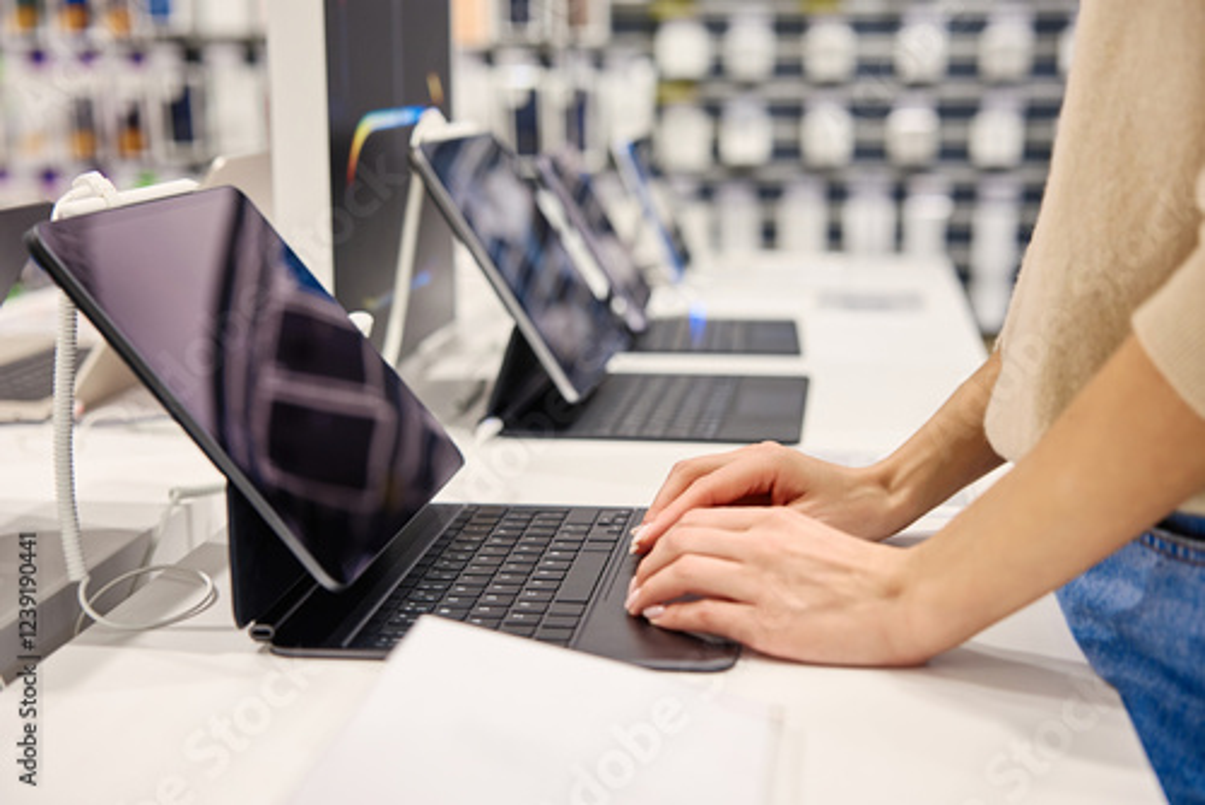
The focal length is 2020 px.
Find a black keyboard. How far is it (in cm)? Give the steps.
Position in the image: (507, 572)
Opposite edges: (355, 637), (627, 536)
Size in the image = sqrt((627 - 355)**2 + (637 - 536)**2) = 290 px
Real size ~ 13.9 cm
Depth = focal length * real size / size in the image = 2020 * 13.9 / 290 = 96.8 cm
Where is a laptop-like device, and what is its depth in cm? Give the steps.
Position in the image: (333, 449)
Opposite edges: (49, 222), (724, 666)
Size in the image = sqrt((724 - 49)**2 + (666 - 222)**2) = 808 px
Real size ~ 37.2 cm
Depth = focal length * real size / size in the image = 2020 * 37.2 / 808 = 93.0 cm
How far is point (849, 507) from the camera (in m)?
1.009
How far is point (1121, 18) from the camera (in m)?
0.872
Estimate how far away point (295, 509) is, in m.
0.899
